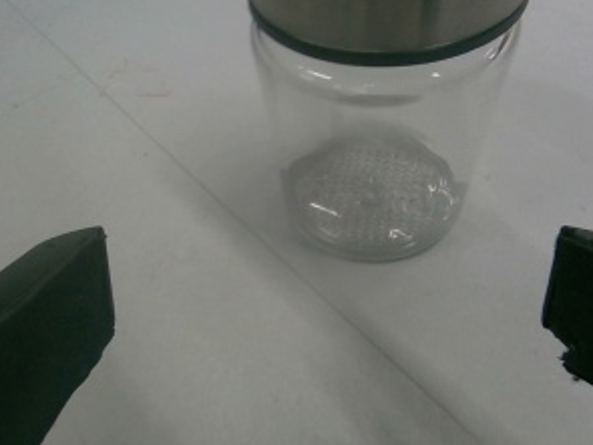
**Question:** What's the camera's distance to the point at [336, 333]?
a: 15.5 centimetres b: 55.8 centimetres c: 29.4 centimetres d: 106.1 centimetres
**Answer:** a

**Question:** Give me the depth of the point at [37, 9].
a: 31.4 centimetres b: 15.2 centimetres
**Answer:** a

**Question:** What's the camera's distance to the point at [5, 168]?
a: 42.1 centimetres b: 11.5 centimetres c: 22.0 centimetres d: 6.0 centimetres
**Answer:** c

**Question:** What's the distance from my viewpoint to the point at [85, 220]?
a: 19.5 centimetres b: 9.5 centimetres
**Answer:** a

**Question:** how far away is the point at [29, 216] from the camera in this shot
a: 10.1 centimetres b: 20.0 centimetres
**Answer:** b

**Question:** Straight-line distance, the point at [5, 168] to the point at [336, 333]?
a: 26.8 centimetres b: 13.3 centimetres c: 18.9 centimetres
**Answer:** c

